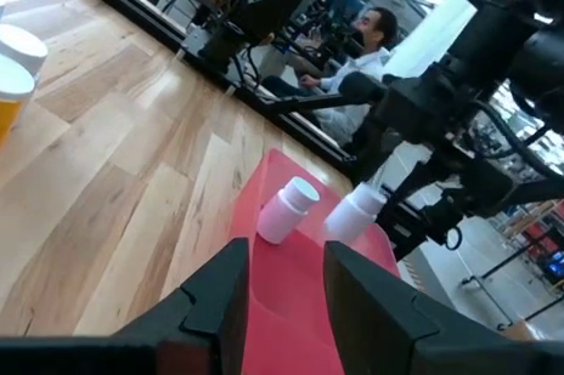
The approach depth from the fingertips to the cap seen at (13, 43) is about 201 millimetres.
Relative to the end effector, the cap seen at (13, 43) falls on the left.
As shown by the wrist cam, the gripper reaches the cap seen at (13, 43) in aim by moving up.
